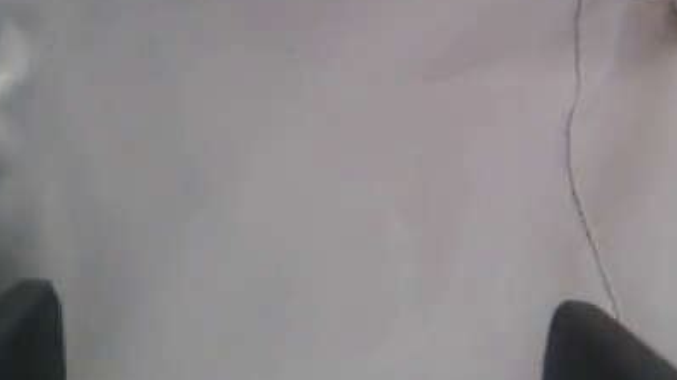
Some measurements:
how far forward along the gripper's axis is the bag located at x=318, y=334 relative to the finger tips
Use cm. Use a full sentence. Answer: The along-axis distance from the fingertips to the bag located at x=318, y=334 works out to 11.7 cm.
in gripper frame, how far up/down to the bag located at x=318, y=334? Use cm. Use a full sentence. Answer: The up/down move of the end effector in its own frame that lines it up with the bag located at x=318, y=334 is 7.6 cm down.
